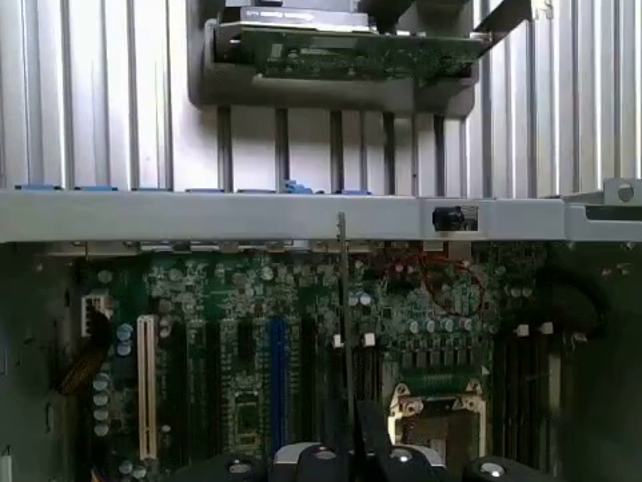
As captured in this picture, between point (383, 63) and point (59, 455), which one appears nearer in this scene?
point (59, 455)

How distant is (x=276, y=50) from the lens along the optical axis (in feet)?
1.01

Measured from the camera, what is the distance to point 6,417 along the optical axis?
0.651 ft

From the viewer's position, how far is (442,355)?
36.9cm

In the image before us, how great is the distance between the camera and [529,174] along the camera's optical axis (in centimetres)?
42.3

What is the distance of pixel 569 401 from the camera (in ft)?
1.25

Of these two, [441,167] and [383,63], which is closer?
[383,63]

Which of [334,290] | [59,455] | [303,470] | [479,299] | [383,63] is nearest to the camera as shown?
[303,470]

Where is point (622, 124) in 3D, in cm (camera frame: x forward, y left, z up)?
(44.7, -25.2, 9.7)

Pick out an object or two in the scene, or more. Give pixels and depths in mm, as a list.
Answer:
- motherboard (243, 330): 334 mm
- ram (369, 373): 358 mm

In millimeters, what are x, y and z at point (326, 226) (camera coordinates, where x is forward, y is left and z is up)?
(198, -2, 5)

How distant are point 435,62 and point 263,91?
114 mm

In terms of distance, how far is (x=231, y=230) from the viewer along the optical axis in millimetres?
188

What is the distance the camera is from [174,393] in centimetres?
32.7

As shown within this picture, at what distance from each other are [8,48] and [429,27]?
0.28 meters

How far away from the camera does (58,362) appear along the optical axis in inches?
10.97

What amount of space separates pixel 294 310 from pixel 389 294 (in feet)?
0.22

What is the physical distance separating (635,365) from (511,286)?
0.317 feet
